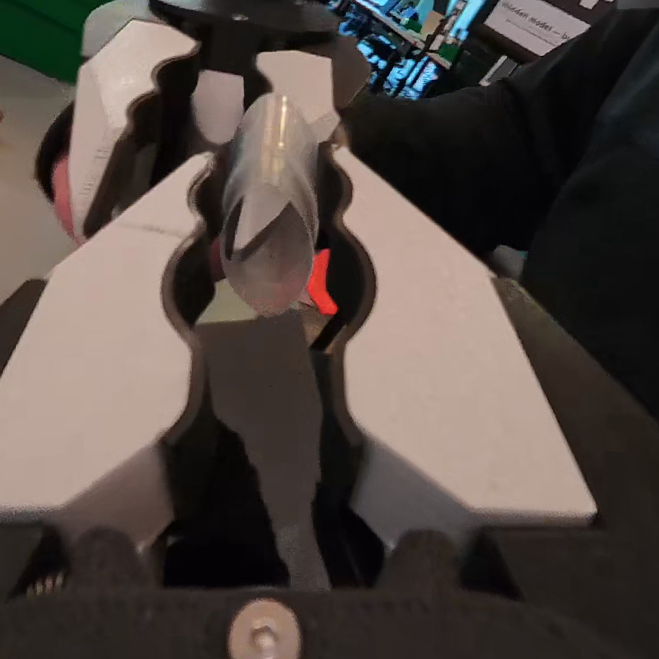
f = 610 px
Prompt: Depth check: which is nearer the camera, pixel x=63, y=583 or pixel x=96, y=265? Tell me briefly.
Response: The closer one is pixel x=63, y=583.

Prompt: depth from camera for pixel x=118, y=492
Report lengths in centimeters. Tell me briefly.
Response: It's 6.8 centimeters away.

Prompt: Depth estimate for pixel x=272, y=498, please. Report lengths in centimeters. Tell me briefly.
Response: Estimated at 29.9 centimeters.

